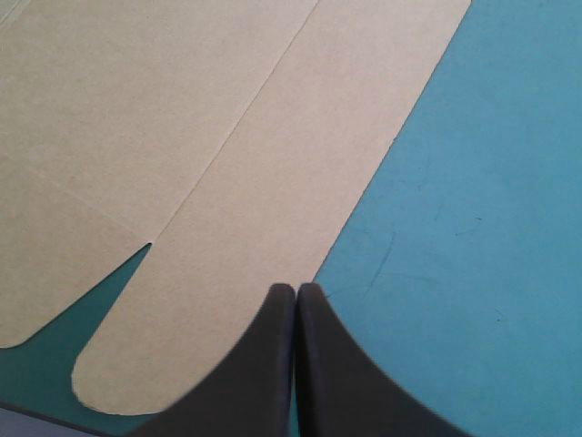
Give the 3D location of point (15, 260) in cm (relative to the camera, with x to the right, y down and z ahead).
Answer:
(-16.8, 3.9, 27.7)

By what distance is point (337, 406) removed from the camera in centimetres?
6.7

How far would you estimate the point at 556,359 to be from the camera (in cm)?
27.7

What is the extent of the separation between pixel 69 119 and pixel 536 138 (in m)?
0.319

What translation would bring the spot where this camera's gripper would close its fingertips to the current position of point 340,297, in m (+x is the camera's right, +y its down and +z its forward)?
(0.030, 0.030, 0.158)

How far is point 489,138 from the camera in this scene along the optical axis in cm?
31.3

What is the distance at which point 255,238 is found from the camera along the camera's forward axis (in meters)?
0.287

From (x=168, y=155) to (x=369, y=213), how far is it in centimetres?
13.9

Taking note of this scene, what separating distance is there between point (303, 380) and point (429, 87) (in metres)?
0.274

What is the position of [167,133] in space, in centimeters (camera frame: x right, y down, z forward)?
(-8.2, -4.3, 30.3)

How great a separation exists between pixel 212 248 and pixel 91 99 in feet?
0.433

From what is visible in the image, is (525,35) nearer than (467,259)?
No

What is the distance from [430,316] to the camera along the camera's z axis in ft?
0.920

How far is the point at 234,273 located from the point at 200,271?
2.1 cm

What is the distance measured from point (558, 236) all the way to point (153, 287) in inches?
10.34

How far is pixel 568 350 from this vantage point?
0.279 m

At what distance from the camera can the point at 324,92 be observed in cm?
31.6

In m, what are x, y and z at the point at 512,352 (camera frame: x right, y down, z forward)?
(0.136, 0.095, 0.277)

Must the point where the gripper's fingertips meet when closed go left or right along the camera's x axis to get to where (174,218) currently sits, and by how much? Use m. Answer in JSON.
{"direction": "left", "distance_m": 0.075}

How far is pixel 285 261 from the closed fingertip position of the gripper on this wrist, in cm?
16.2

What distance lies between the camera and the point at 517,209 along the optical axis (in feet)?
0.987

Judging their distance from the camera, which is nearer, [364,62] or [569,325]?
[569,325]

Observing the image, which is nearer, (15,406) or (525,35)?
(15,406)

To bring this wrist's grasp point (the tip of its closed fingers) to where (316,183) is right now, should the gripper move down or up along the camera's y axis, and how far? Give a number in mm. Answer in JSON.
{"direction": "up", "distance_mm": 41}

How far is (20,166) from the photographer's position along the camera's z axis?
292 mm
